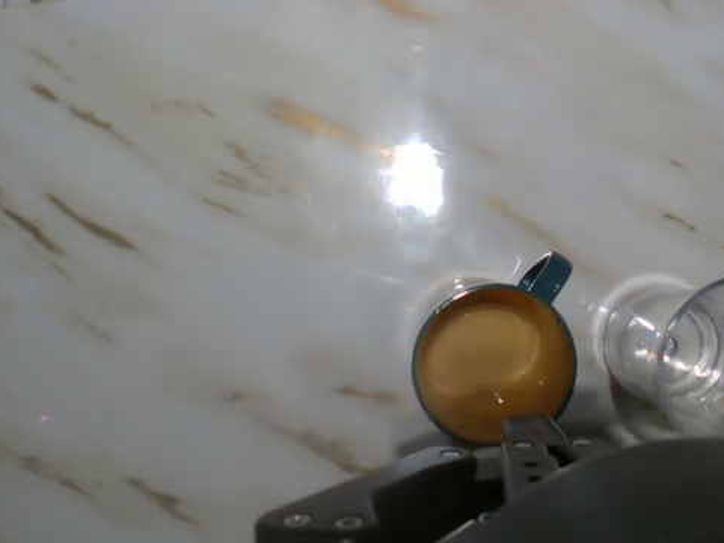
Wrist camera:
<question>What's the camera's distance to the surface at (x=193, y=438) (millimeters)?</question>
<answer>Depth: 458 mm.</answer>
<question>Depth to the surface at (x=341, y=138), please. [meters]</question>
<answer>Around 0.448 m.</answer>
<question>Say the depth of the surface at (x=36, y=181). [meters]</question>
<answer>0.468 m from the camera.</answer>
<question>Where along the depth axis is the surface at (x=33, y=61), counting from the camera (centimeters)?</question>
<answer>Roughly 46.9 cm.</answer>
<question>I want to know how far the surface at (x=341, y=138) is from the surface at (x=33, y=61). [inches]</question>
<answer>About 8.2 in apart.</answer>
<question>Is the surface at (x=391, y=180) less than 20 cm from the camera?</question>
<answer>Nope</answer>
